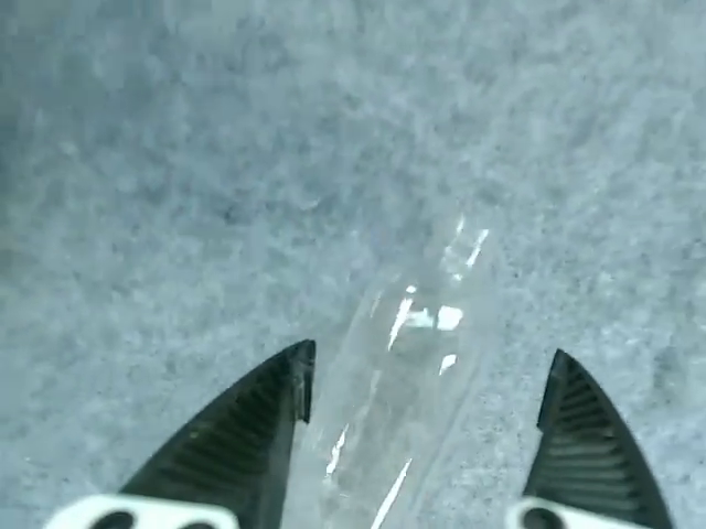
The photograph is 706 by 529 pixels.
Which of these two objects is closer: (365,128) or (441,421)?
(365,128)

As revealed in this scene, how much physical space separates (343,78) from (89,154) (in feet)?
0.25

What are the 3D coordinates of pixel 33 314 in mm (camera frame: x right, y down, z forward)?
(-102, 15, 155)

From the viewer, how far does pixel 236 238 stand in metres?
0.15

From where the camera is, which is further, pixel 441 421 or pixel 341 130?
pixel 441 421

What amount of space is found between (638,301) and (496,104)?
81mm

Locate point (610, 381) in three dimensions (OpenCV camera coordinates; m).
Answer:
(0.085, 0.040, 0.173)

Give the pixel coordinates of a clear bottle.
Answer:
[403,387]

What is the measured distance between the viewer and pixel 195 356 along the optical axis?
0.16 m

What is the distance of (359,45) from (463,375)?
0.11m

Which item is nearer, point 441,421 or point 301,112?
point 301,112

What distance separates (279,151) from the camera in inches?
5.72

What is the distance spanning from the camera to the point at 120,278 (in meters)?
0.15

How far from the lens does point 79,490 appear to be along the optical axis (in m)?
0.17

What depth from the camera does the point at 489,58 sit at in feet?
0.47

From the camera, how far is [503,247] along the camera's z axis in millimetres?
157

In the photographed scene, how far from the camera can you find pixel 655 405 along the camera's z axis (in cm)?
17.6
